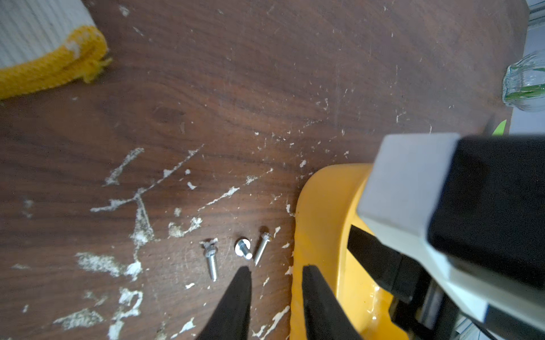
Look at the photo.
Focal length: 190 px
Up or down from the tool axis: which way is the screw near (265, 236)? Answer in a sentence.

In the end effector's frame, the vertical direction toward the screw near (265, 236) is down.

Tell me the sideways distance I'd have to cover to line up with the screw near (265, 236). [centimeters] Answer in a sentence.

The sideways correction needed to align the end effector with the screw near (265, 236) is 0.7 cm to the left.

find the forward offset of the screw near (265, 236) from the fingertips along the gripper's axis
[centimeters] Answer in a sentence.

The remaining forward travel before the fingers are even with the screw near (265, 236) is 5.1 cm.

